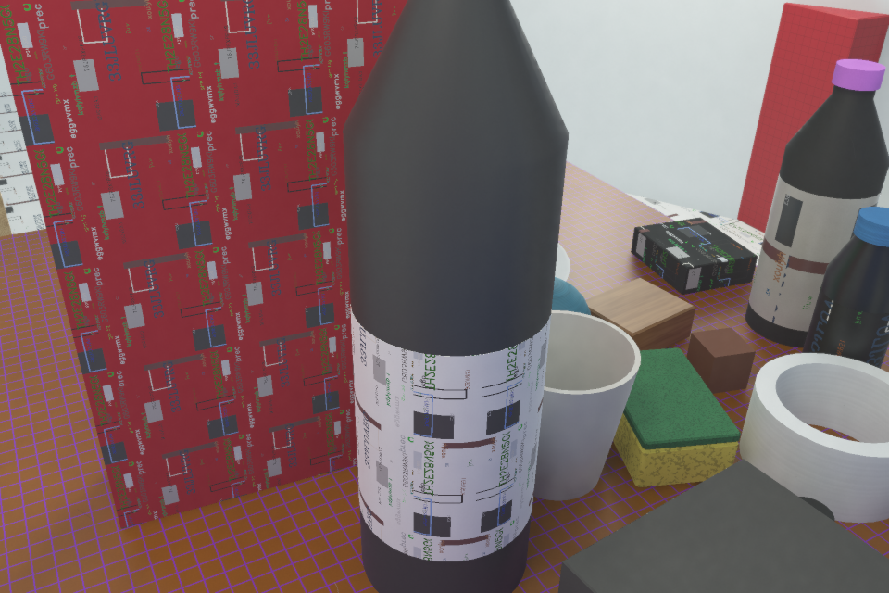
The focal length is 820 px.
Estimate depth: the cube at (721, 359). I need it in mm.
Answer:
548mm
How far is the block at (644, 313) away from the cube at (721, 359)? I need it in mm.
Answer:
70mm
Is the bottle at (856, 295) nearer than 1000mm to the camera or not? Yes or no?
Answer:
yes
need distance the bottle at (856, 295) to the spot at (203, 385)
I need it in mm.
Answer:
388mm
From where this photo was taken, how far away is the block at (644, 313)? I need it in mm.
Answer:
597mm
